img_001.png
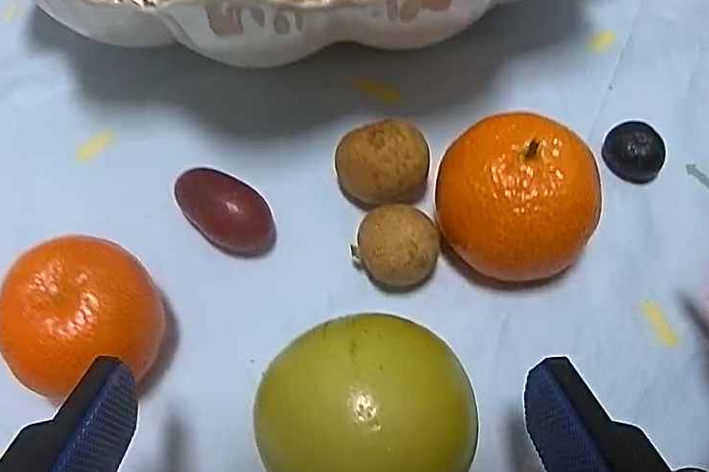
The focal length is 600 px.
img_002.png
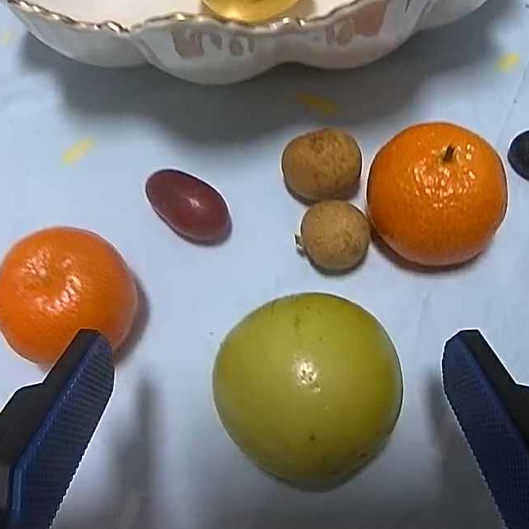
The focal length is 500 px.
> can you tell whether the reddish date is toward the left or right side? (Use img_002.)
left
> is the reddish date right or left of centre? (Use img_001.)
left
